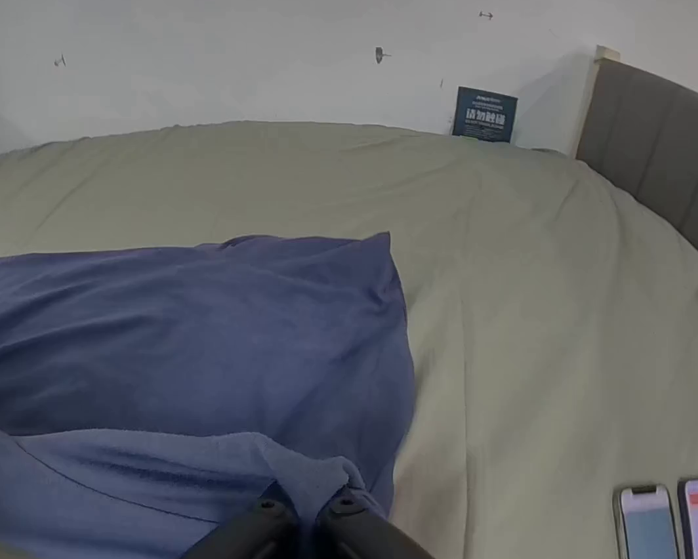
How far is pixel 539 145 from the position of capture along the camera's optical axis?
996 mm

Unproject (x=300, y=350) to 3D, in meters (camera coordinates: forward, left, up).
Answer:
(0.307, 0.041, -0.059)

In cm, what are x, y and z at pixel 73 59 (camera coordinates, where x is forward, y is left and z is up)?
(82.0, 81.9, 72.6)

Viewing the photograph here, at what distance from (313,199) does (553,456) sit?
435mm

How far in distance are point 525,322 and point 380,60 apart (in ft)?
2.716

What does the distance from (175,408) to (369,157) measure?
1.880 feet

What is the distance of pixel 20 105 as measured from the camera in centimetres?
87.7

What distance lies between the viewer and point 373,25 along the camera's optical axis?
83.6 centimetres

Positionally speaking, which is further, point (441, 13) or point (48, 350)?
point (441, 13)

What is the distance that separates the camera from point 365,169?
24.87 inches

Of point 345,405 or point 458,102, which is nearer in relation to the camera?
point 345,405

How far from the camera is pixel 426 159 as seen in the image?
2.311 feet

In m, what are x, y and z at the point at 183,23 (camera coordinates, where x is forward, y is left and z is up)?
(0.807, 0.423, 0.720)

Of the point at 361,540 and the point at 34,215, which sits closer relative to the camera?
the point at 361,540

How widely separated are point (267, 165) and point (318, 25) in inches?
19.96

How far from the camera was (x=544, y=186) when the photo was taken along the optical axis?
2.117ft

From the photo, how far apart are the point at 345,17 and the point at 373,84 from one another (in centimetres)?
19.9

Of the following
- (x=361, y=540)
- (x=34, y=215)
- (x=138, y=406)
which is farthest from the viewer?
(x=34, y=215)

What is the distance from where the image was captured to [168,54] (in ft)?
2.811

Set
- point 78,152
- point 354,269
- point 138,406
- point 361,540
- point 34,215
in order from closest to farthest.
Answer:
point 361,540 → point 138,406 → point 354,269 → point 34,215 → point 78,152

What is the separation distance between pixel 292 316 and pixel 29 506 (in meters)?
0.260

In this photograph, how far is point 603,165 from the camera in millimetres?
756

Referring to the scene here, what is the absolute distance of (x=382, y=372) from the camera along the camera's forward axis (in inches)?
11.63
